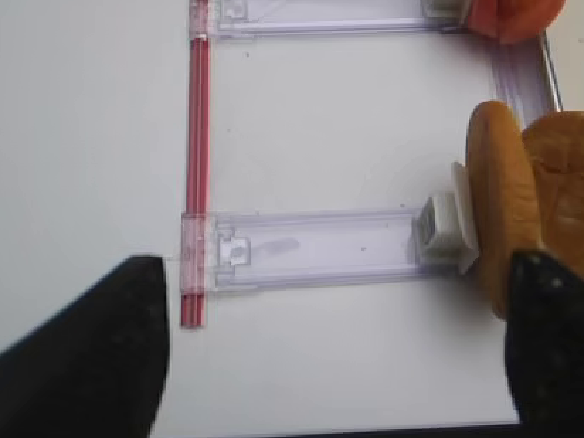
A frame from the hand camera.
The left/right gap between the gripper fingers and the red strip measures 71 mm to the left.
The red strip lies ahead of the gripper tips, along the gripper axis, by 254 mm.
